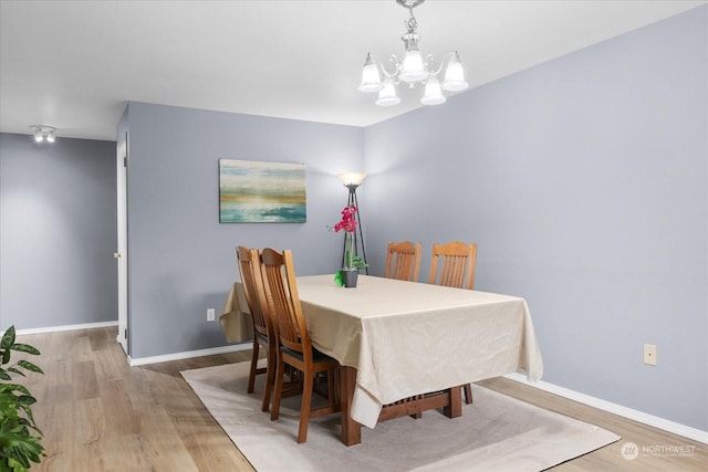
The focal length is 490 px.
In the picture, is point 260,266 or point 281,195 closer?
point 260,266

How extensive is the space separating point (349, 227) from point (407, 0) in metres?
1.34

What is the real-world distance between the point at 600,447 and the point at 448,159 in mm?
2531

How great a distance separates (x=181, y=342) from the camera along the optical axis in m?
4.54

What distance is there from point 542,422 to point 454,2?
2361mm

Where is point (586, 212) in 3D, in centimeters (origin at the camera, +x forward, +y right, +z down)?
(317, 150, -15)

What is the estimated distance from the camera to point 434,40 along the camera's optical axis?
118 inches

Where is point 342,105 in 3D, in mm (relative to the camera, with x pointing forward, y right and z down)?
(4547, -107, -1203)

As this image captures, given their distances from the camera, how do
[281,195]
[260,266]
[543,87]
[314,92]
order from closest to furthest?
[260,266] → [543,87] → [314,92] → [281,195]

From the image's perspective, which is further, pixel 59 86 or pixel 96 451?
pixel 59 86

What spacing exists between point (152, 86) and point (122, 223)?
1650mm

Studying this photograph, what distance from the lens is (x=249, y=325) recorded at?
3773 millimetres

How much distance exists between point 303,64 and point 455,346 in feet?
7.15

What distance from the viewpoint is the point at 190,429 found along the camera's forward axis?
284cm

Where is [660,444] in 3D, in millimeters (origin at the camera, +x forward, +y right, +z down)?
(2572, 1601, 1090)

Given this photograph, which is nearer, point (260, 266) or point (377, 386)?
point (377, 386)

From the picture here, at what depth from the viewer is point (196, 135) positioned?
459cm

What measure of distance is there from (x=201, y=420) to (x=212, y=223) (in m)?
2.12

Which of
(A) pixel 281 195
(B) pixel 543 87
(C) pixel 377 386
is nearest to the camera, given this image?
(C) pixel 377 386

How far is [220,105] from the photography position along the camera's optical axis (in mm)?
4492

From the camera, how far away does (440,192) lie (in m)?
4.40

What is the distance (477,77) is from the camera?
376 centimetres

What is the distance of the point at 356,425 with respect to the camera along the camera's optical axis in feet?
8.47
